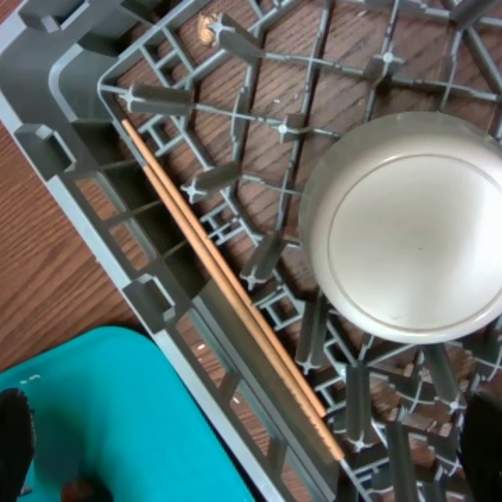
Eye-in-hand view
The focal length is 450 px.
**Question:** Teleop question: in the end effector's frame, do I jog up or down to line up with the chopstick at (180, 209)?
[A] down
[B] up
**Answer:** [A]

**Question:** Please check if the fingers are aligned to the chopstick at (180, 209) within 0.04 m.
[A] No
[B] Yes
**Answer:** [A]

